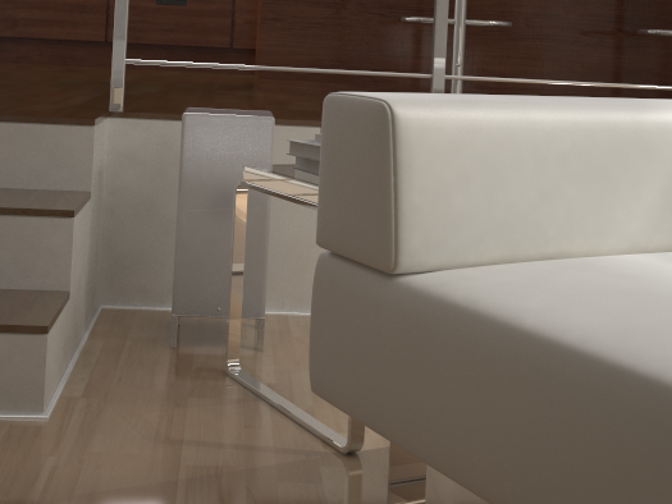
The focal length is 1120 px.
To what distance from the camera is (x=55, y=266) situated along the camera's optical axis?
2126 millimetres

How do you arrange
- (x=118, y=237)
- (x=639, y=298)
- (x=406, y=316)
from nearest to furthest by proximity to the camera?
(x=639, y=298), (x=406, y=316), (x=118, y=237)

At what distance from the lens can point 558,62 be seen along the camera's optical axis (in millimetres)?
3933

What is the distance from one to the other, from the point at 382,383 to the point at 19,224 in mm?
1014

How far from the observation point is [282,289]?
2685mm

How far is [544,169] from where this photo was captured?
4.64 feet

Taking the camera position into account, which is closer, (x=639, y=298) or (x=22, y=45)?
(x=639, y=298)

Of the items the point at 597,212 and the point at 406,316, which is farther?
the point at 597,212

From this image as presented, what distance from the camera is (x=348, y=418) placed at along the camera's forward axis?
5.98ft

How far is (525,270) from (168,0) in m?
4.41

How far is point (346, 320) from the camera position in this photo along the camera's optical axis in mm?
1409

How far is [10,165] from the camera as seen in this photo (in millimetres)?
2328

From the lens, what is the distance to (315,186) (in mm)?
1882

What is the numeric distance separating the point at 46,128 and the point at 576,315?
1482mm

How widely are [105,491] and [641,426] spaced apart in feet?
2.93

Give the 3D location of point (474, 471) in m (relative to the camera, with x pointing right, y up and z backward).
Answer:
(0.14, -0.22, -1.20)

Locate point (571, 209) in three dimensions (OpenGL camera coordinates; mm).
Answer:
(297, 55, -1440)

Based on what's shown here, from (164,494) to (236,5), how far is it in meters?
4.09

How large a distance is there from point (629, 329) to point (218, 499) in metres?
0.76

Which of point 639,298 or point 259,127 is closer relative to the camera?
point 639,298

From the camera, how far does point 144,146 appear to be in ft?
8.50

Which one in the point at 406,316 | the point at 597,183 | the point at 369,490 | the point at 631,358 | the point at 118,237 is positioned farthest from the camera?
the point at 118,237

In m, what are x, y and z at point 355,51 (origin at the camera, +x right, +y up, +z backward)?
(0.07, 0.69, -3.86)
